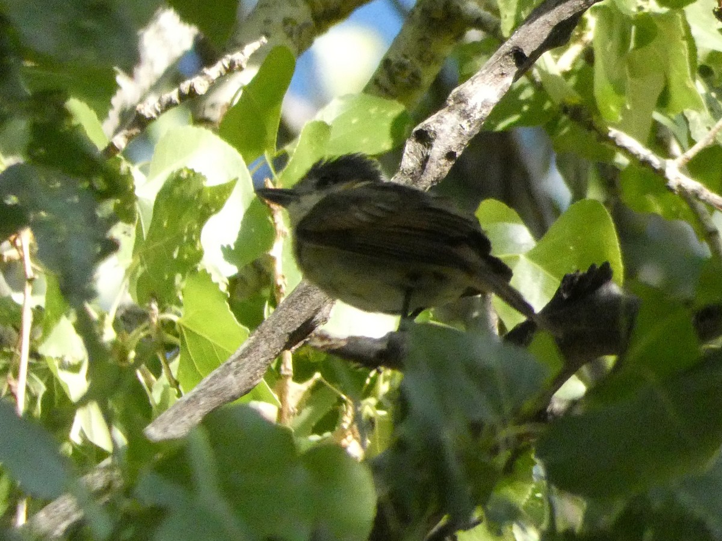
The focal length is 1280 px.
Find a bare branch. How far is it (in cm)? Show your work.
Pixel: (246, 362)
Endpoints: (154, 440), (322, 294)
Size in the image = √((322 - 154)² + (440 - 294)²) = 223 px
Real size ≈ 10.9 cm
Distance from the camera = focal length × real size / size in the image = 1280 × 10.9 / 223 = 62.6 cm
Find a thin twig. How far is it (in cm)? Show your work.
Pixel: (24, 346)
Endpoints: (18, 526), (26, 229)
Size in the image = √((26 - 18)² + (526 - 229)²) = 297 px
Real size ≈ 14.1 cm
Distance from the camera = focal length × real size / size in the image = 1280 × 14.1 / 297 = 60.8 cm
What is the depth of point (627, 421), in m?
0.407
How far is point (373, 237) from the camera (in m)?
0.761
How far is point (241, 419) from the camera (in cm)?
40.9
